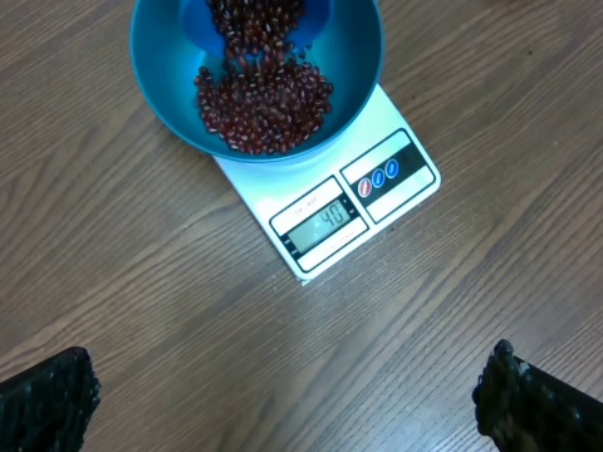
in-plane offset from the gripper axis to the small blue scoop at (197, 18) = Left by 7.8 cm / up by 7.9 cm
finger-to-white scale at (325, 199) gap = 25.7 cm
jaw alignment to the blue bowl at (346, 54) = Right by 4.0 cm / up by 5.3 cm
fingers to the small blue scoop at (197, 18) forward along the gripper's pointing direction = 29.0 cm
